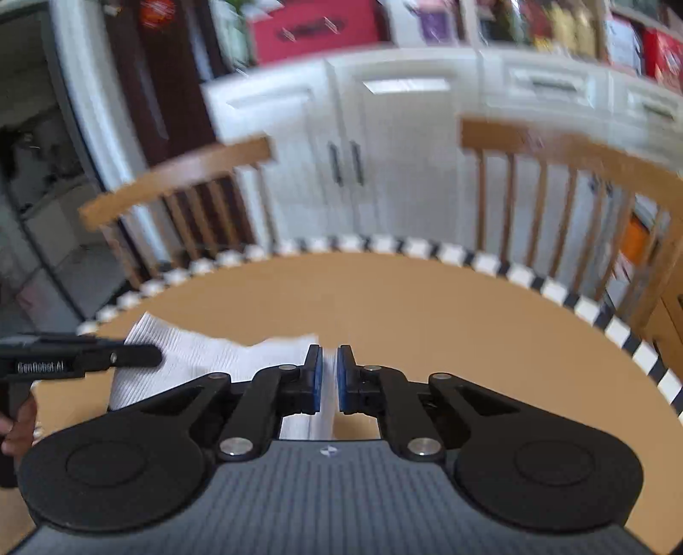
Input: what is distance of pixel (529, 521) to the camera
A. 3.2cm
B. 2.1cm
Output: A
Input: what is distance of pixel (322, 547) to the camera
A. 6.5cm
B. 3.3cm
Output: B
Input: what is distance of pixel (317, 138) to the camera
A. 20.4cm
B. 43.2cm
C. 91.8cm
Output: C
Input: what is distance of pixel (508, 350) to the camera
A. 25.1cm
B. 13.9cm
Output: A
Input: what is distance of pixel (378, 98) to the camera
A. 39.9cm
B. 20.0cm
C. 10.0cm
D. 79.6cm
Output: D
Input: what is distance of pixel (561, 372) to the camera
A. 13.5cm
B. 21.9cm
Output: B
